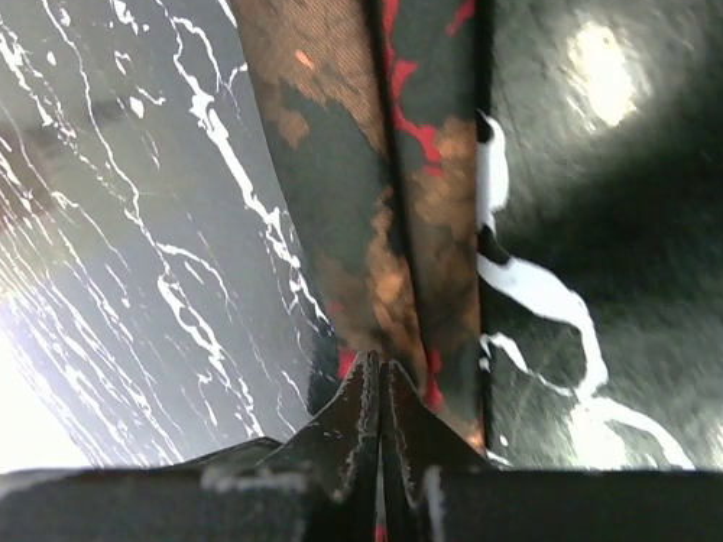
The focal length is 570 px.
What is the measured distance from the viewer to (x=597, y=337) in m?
0.115

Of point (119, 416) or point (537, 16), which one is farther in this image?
point (119, 416)

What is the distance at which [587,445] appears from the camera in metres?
0.132

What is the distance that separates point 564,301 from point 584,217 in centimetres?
2.0

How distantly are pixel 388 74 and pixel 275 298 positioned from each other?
0.102 m

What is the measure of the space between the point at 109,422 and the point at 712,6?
1.705 ft

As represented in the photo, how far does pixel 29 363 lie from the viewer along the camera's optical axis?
1.946ft

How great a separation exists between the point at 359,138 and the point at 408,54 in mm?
21

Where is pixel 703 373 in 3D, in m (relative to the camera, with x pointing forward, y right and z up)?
(0.103, 0.065, -0.019)

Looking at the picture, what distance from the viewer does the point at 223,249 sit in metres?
0.199

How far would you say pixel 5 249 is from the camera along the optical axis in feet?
1.307

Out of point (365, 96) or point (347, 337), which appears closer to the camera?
point (365, 96)

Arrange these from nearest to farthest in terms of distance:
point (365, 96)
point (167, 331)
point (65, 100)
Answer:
point (365, 96), point (65, 100), point (167, 331)

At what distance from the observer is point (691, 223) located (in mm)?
91

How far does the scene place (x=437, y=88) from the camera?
0.337 ft

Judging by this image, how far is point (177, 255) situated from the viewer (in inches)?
8.84

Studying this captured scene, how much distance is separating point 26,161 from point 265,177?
7.11 inches

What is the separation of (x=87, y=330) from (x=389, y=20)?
338 millimetres

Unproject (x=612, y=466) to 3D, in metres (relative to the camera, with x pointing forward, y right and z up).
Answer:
(0.130, 0.060, -0.047)

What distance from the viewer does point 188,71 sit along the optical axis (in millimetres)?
159

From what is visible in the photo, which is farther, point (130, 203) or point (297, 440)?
point (130, 203)

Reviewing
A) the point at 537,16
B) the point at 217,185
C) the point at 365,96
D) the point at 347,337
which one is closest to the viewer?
the point at 537,16

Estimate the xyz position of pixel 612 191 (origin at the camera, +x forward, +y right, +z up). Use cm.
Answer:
(9.7, 4.4, 1.4)
